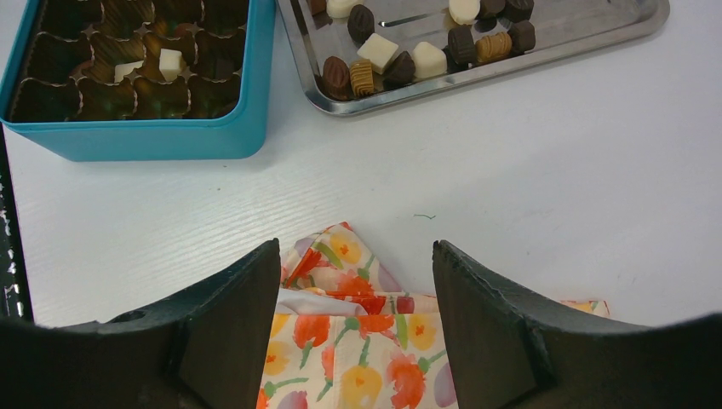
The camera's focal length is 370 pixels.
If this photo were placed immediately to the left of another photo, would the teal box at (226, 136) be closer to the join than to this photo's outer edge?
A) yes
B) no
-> B)
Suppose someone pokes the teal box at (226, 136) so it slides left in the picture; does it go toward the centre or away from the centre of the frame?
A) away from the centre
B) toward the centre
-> A)
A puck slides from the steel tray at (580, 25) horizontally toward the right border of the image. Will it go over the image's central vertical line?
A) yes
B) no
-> B)
